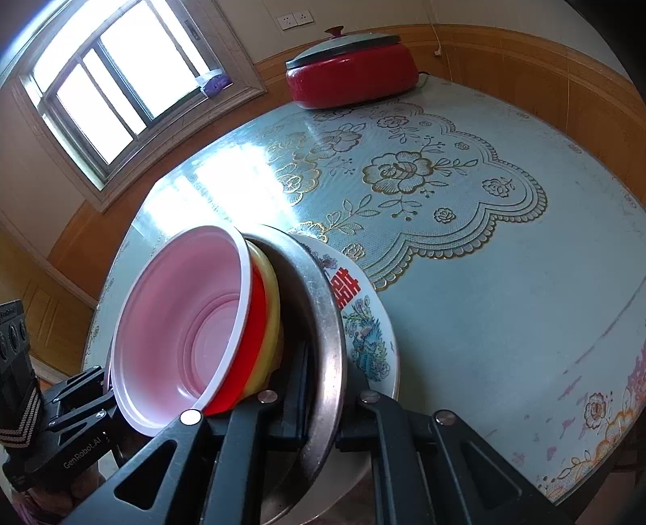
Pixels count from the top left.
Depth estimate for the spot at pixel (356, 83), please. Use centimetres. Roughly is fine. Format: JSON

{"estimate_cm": 39}

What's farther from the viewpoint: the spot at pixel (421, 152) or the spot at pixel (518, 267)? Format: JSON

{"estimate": "spot at pixel (421, 152)"}

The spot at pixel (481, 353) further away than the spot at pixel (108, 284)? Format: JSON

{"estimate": false}

